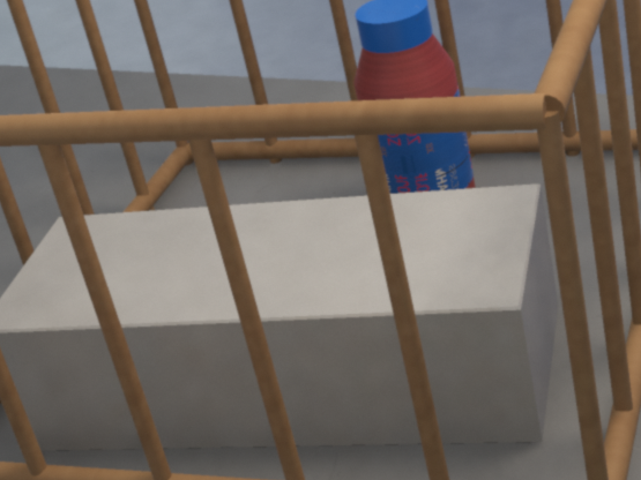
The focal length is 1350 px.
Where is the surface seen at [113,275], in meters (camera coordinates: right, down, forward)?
(-0.075, 0.013, 0.490)

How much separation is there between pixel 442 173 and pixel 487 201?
8.4cm

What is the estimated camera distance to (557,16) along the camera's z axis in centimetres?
57.4

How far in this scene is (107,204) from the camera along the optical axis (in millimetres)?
663

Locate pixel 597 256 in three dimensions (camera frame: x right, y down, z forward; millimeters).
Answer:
(84, 5, 408)

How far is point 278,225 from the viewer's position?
1.627ft

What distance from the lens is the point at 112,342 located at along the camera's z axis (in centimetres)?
42.5

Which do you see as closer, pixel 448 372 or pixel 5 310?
pixel 448 372

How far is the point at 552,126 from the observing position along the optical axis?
0.334 m

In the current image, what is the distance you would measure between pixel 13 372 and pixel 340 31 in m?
0.225

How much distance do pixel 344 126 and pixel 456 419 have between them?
13.9cm

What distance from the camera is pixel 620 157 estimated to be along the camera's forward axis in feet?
1.442

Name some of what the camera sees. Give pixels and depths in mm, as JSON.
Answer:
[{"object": "box", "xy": [305, 319], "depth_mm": 441}]

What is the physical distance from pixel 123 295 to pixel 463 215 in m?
0.123

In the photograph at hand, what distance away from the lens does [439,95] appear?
54.7 cm

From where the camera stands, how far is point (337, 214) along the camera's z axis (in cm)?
49.4

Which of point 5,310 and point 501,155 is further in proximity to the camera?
point 501,155
